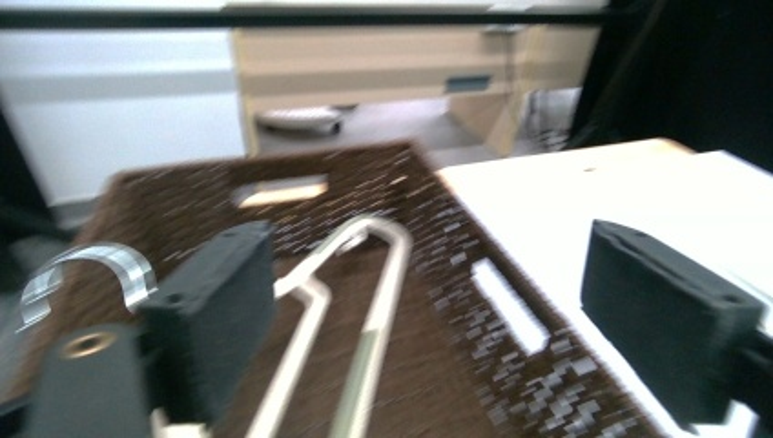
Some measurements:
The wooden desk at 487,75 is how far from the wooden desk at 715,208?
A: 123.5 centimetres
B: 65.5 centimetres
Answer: A
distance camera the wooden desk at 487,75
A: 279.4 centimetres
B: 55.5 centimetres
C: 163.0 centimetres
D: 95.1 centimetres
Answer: C
